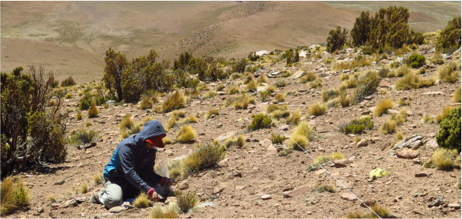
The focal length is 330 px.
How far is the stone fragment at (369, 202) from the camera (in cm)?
407.0
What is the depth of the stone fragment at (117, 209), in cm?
464.8
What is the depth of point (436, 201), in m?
3.873
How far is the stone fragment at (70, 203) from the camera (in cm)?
498.0
